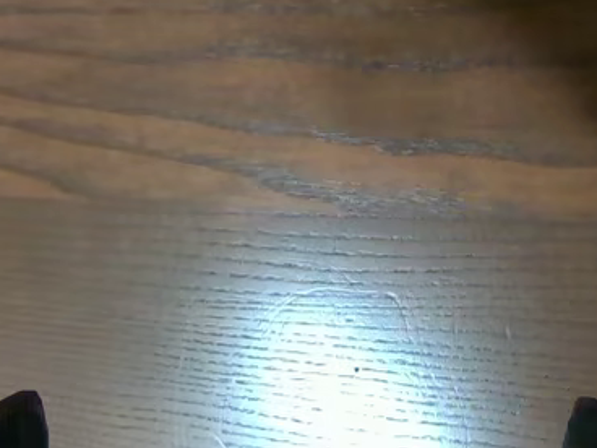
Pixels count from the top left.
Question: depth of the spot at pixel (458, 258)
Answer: Approx. 0.174 meters.

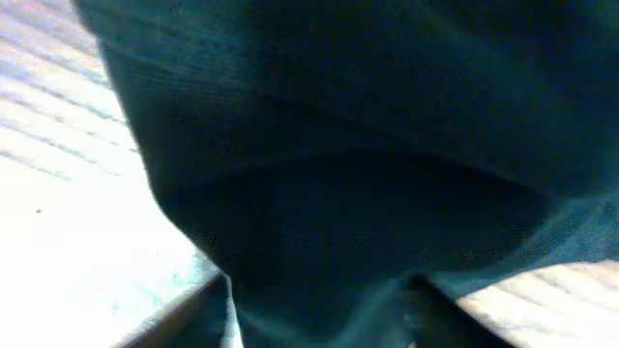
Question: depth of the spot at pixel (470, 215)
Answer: Approx. 0.098 meters.

